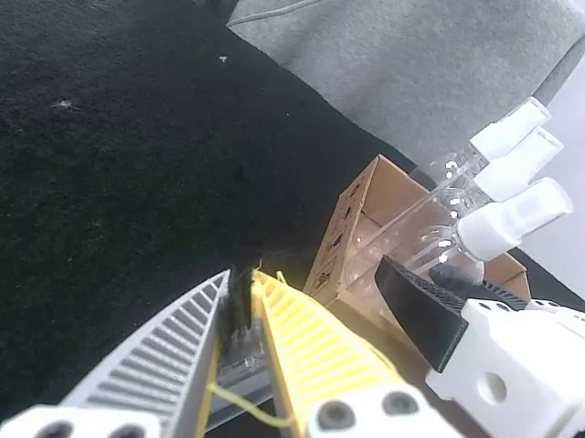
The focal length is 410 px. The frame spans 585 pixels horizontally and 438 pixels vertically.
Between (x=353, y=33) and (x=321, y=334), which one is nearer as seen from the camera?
(x=321, y=334)

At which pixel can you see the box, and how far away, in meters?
(353,224), 0.256 meters

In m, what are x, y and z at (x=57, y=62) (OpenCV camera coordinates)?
(-0.144, -0.098, 0.269)

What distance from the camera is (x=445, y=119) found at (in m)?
0.53

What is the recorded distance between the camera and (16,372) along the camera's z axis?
16.5 centimetres

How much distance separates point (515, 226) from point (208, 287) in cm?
15.4

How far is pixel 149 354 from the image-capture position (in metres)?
0.10

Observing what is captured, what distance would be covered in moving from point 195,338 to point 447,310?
0.11 metres

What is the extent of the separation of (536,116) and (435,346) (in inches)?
6.49

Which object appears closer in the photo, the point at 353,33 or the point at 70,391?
the point at 70,391

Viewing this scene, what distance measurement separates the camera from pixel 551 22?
18.23 inches

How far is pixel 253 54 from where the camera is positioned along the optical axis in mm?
410

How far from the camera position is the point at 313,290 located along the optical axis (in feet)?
0.79

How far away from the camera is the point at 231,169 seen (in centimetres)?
29.7

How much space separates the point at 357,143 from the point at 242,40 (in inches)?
6.03

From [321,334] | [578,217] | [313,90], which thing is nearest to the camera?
[321,334]

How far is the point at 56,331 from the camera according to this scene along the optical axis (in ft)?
0.59

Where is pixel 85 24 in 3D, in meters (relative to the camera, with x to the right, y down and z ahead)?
(-0.143, -0.139, 0.305)
